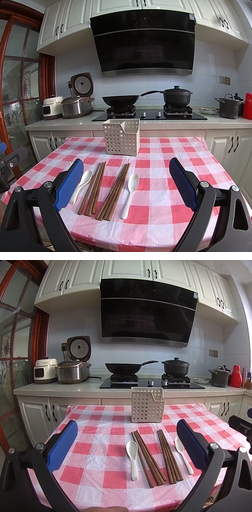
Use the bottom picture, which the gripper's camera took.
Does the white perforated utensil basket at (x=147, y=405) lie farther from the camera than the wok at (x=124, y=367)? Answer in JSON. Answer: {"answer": false}
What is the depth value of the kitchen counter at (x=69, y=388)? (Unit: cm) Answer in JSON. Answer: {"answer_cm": 77.1}
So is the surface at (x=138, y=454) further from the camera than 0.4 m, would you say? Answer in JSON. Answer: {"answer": false}
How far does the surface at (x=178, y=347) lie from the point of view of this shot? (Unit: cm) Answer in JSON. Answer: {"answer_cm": 114.9}
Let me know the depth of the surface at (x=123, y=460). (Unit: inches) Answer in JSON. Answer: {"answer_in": 11.5}
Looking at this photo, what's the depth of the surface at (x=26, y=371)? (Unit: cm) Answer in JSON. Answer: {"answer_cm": 106.2}
